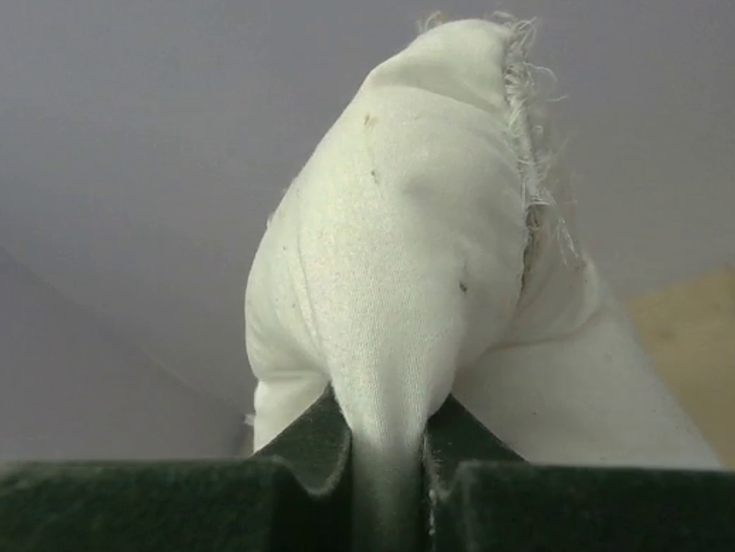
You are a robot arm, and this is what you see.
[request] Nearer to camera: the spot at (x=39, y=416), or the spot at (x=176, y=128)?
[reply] the spot at (x=176, y=128)
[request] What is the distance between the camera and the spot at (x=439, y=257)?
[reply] 10.2 cm
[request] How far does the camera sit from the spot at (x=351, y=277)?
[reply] 10.3 cm
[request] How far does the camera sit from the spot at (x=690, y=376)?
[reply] 53.8 cm
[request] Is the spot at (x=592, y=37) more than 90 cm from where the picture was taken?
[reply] no
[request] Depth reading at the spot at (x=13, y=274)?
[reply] 81.7 cm
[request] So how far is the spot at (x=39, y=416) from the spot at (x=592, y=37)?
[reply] 81.1 cm
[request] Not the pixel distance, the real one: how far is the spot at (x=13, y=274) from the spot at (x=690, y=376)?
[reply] 88.4 cm
